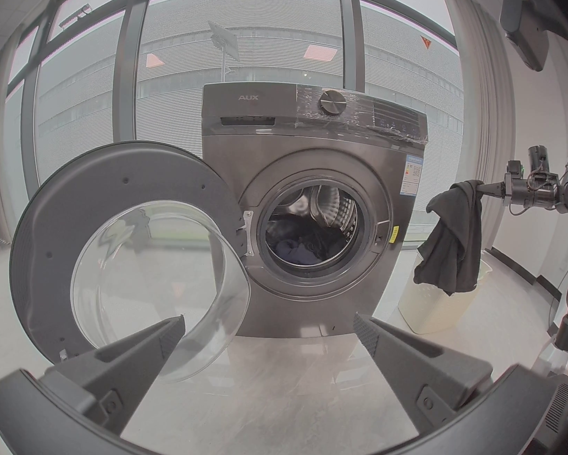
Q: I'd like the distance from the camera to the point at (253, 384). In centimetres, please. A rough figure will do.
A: I'd say 47 centimetres.
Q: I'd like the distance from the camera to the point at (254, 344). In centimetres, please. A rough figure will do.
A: I'd say 62 centimetres.
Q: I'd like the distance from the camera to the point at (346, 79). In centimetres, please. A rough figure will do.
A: I'd say 93 centimetres.
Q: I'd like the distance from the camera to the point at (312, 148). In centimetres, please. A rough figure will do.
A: I'd say 39 centimetres.
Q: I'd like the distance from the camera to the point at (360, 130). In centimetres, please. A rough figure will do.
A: I'd say 38 centimetres.
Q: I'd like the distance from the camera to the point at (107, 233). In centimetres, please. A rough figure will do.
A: I'd say 16 centimetres.
